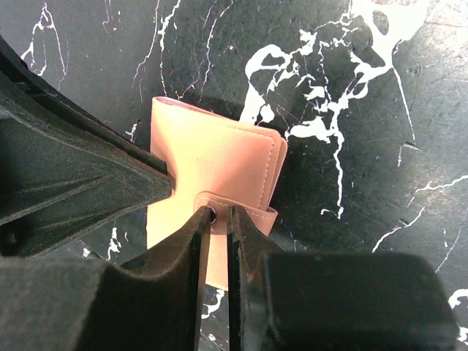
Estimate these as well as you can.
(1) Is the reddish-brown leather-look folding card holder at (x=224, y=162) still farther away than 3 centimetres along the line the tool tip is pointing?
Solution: No.
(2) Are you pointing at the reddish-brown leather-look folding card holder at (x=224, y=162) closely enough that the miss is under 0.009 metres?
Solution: No.
